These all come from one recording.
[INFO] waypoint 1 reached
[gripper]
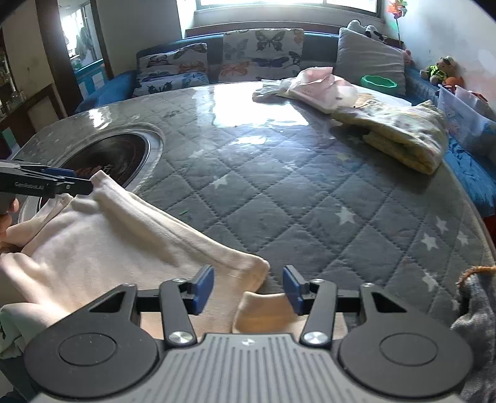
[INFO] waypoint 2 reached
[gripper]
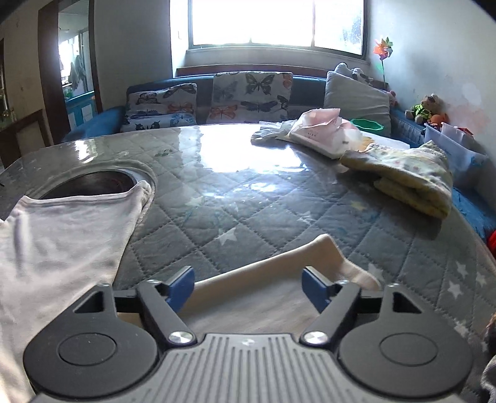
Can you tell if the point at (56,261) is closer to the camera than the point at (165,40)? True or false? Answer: True
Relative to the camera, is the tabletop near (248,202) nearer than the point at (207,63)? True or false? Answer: True
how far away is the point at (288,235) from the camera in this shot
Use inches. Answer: 8.7
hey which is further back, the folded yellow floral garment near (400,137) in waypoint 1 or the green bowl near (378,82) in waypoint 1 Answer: green bowl
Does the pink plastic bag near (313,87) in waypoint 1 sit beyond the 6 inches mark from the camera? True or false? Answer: True
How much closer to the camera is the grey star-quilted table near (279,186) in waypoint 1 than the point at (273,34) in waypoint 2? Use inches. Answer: 68.8
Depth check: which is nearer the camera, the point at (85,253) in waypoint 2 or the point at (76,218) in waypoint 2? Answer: point at (85,253) in waypoint 2
